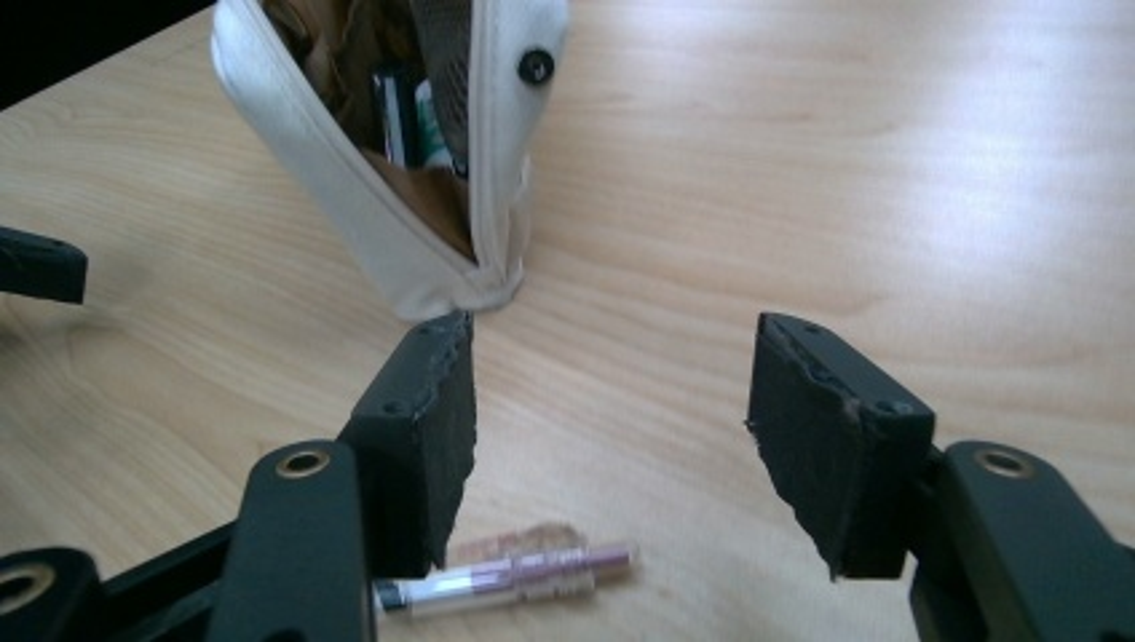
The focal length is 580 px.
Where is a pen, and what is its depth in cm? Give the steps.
Location: (517, 573)
Opposite edges: (502, 557), (508, 602)
Size in pixels = √((508 − 502)² + (602 − 557)²) = 45 px
True size ≈ 1.0 cm
Depth = focal length × true size / size in pixels = 580 × 1.0 / 45 = 12.9 cm
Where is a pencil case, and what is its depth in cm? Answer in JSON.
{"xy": [389, 226], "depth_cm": 16.9}
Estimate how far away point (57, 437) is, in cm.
19.9
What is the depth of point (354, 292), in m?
0.222
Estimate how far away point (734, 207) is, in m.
0.218
